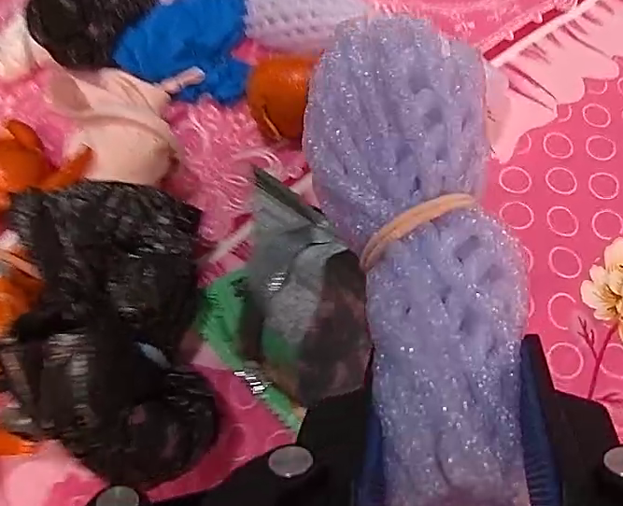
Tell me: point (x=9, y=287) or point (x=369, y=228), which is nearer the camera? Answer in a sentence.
It looks like point (x=369, y=228) is nearer.
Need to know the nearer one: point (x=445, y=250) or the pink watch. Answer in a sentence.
I don't see the pink watch anywhere in the frame.
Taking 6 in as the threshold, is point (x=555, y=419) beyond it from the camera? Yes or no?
No.
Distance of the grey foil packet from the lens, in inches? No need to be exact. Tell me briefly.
7 in.
